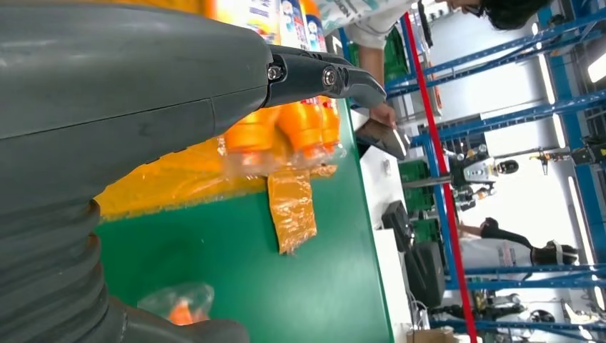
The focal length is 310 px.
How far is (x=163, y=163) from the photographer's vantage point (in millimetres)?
295
